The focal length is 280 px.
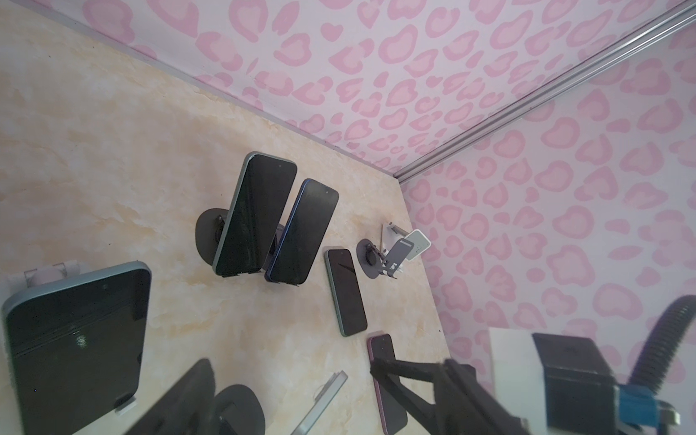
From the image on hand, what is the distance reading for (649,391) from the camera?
0.14 metres

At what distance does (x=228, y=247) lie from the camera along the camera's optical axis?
311 mm

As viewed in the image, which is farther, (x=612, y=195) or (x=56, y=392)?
(x=612, y=195)

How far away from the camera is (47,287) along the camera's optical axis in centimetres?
13.9

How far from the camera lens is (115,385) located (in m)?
0.21

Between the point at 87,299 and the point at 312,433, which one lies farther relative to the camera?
the point at 312,433

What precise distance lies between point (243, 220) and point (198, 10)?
0.30 m

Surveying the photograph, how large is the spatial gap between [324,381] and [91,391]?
0.972 feet

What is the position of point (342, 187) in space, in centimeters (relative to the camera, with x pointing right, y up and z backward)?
(-1.6, 6.5, -65.5)

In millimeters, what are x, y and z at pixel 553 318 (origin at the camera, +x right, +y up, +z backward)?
(475, -220, -699)

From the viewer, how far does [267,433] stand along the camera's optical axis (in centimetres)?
33.2

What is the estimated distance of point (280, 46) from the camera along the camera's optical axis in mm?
454

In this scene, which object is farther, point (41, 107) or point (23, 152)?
point (41, 107)

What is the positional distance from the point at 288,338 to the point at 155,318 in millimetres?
179

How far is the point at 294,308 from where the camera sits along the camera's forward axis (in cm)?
42.6

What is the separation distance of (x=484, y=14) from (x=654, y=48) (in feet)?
1.35

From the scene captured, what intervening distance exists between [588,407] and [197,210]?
39.2cm

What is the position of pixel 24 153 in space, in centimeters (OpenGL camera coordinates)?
(-31.5, 5.8, -24.4)

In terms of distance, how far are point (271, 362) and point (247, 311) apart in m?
0.07

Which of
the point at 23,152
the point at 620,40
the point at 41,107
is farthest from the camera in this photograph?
the point at 620,40

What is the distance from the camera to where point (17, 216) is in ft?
0.74

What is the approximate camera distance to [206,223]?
0.36 m

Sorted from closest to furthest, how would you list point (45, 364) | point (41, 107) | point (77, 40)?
point (45, 364), point (41, 107), point (77, 40)
